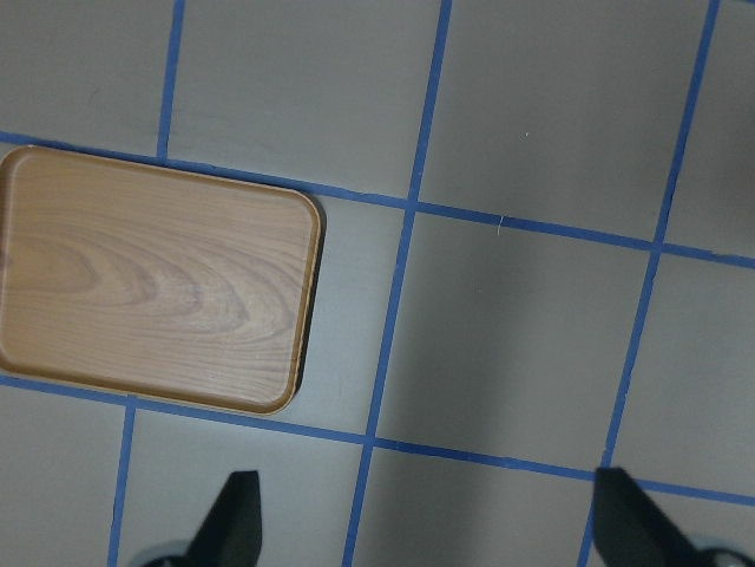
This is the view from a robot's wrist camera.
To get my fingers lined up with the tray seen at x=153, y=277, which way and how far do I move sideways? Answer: 233 mm left
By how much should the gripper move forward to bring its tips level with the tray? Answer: 375 mm
